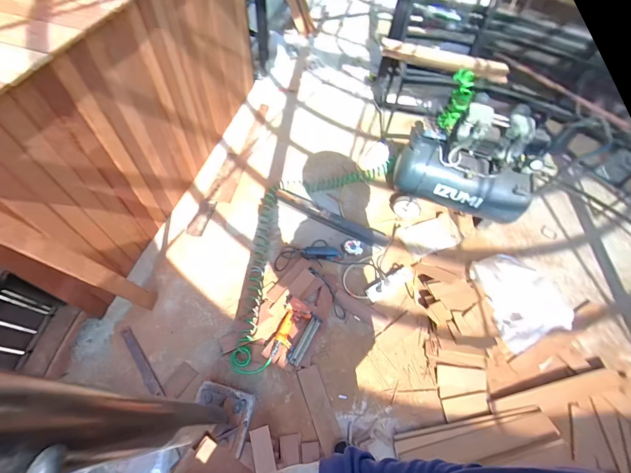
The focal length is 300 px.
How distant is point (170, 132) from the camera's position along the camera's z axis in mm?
1393

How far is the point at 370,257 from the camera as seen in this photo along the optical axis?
154.4cm

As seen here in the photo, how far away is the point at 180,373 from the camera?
1.164 m

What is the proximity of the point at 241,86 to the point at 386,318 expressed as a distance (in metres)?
1.768

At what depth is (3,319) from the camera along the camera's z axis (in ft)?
3.502

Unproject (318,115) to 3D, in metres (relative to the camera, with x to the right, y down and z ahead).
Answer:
(0.024, -0.891, 2.190)

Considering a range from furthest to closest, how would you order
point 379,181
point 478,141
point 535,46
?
point 535,46
point 379,181
point 478,141

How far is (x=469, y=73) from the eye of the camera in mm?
1667

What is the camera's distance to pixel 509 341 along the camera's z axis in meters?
1.297

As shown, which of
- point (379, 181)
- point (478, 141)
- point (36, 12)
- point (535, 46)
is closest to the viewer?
point (36, 12)

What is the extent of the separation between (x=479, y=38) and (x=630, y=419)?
86.90 inches

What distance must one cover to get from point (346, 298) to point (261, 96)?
5.503 feet

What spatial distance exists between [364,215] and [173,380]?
119.4 centimetres

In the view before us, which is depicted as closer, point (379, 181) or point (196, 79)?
point (196, 79)

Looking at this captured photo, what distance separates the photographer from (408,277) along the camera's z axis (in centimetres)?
146.2

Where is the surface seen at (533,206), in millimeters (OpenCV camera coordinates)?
(1308, -180, 1782)

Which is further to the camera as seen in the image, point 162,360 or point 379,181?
point 379,181

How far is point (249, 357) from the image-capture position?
117.9cm

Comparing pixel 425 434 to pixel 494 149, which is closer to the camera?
pixel 425 434

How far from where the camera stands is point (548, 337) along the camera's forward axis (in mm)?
1346

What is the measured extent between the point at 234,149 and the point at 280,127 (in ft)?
1.336

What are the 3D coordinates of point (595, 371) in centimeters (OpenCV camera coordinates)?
(119.3, 57.8, 126.6)

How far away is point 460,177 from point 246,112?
147.8 centimetres
